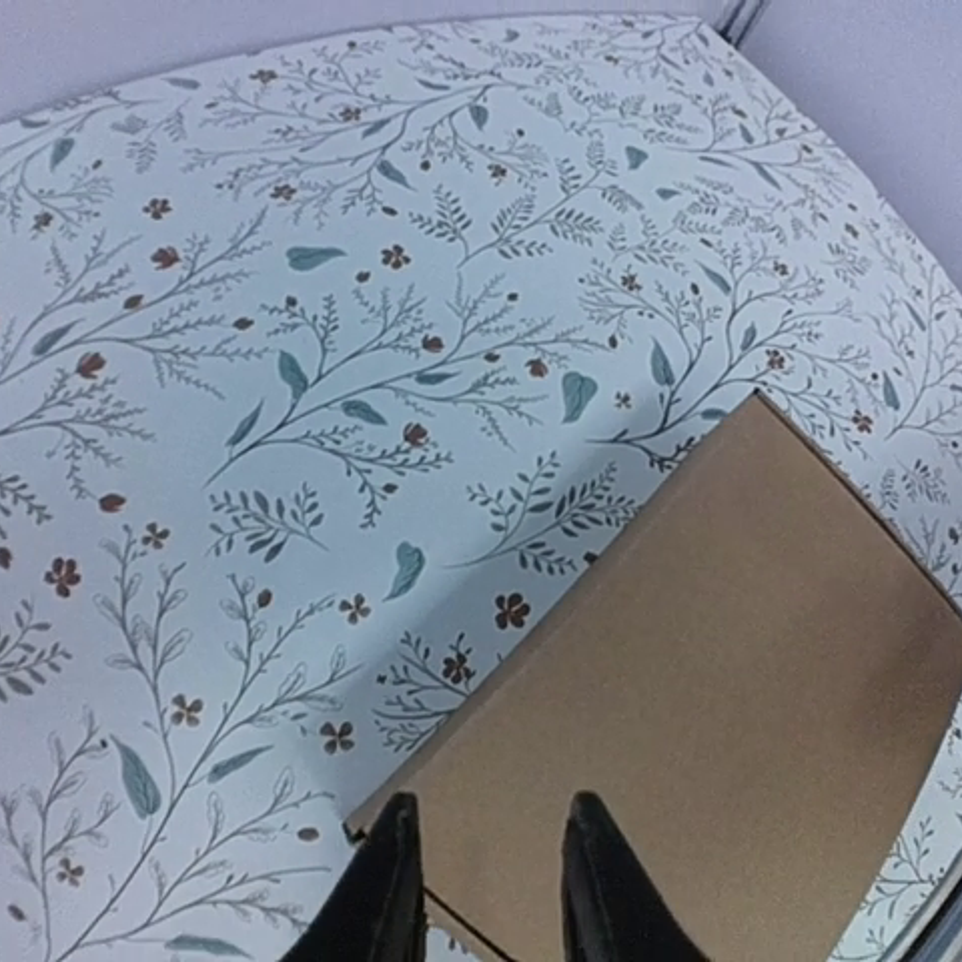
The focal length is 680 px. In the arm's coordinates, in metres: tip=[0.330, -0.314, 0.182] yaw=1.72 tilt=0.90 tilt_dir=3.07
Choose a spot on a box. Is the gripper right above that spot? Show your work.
Box: at (740, 664)
Going straight down, the gripper lands at: (373, 789)
Error right in the image ≈ 0.131 m
Error up in the image ≈ 0.046 m
Image right, in the arm's axes = (cos(yaw), sin(yaw)) = (cos(1.72), sin(1.72)) = (-0.149, 0.989)
Image up, in the arm's axes = (-sin(yaw), cos(yaw)) = (-0.989, -0.149)
Move = error right × image right + error up × image up = 0.131 × (-0.149, 0.989) + 0.046 × (-0.989, -0.149) = (-0.065, 0.123) m
Target = tip + move = (0.330, -0.314) + (-0.065, 0.123) = (0.265, -0.191) m
Distance to move = √((-0.065)² + 0.123²) = 0.139 m
Lined up (within 0.02 m)? 0.139 ≥ 0.02, so no
